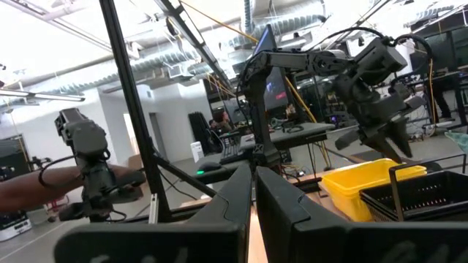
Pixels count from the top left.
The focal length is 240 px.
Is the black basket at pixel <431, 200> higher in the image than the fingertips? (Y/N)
N

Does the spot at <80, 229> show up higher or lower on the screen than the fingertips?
lower

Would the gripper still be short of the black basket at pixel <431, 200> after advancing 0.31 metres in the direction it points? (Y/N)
N

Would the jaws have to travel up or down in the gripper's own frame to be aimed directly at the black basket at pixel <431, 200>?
down

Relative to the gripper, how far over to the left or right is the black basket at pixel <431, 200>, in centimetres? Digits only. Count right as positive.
32.9

